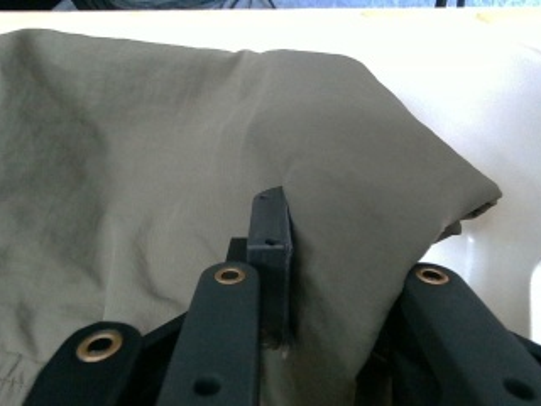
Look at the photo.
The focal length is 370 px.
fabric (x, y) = x=169, y=159
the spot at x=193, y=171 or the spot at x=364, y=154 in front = The spot at x=364, y=154.
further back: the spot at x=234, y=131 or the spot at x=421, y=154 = The spot at x=234, y=131.
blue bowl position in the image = Not in view.
